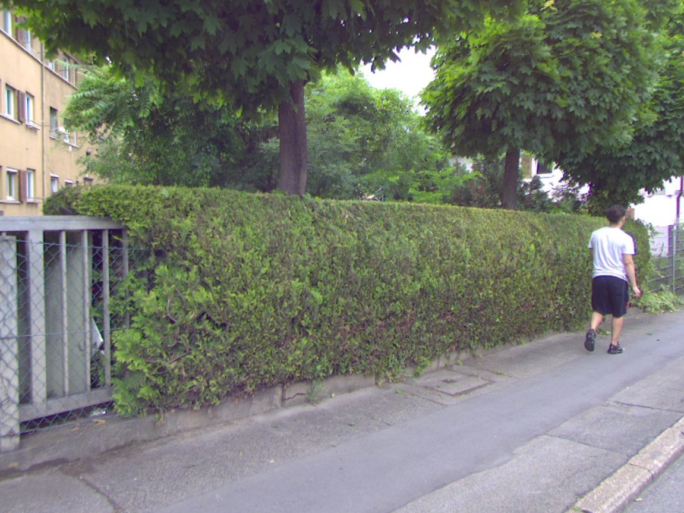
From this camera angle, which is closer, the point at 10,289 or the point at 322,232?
the point at 10,289

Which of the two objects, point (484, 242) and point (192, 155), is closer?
point (484, 242)

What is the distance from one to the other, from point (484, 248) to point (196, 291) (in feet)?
12.3

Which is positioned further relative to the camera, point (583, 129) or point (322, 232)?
point (583, 129)

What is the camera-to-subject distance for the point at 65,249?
128 inches

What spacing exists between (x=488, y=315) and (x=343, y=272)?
104 inches

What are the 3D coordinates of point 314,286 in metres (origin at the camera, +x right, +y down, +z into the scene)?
(-0.22, 0.22, 4.58)

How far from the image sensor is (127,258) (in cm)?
357

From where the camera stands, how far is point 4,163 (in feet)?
63.8

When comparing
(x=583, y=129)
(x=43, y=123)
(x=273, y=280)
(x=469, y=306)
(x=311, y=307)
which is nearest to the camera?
(x=273, y=280)

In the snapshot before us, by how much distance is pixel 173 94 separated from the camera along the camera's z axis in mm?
4715

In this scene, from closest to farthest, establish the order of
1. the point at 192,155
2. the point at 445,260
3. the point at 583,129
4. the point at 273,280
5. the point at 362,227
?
the point at 273,280, the point at 362,227, the point at 445,260, the point at 583,129, the point at 192,155

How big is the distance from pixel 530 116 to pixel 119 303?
5.85 m

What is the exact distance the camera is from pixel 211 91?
16.5 feet

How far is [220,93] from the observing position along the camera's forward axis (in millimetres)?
5131

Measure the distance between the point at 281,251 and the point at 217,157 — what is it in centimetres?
867

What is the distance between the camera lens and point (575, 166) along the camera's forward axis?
11.7m

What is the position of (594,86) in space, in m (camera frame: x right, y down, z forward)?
(2.91, -1.92, 7.34)

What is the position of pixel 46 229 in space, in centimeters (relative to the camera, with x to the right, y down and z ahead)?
(-173, -15, 325)

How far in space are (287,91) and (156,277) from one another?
5.97 feet

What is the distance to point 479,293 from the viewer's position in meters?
6.60

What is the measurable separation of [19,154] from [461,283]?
20.4 metres

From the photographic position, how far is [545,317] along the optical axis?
8.15 metres
